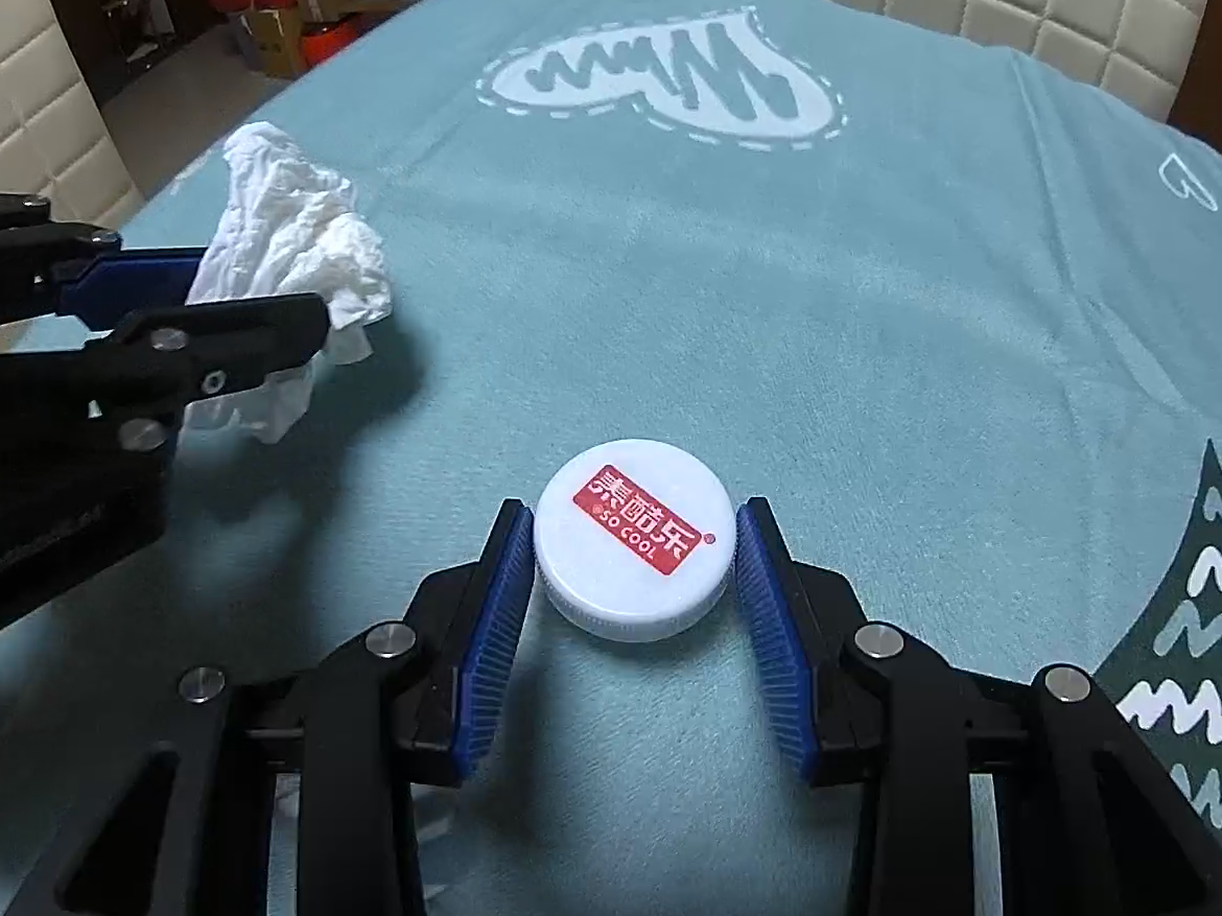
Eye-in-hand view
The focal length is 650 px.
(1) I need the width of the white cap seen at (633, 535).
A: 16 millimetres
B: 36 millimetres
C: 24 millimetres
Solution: B
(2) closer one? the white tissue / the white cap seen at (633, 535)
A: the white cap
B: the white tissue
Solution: A
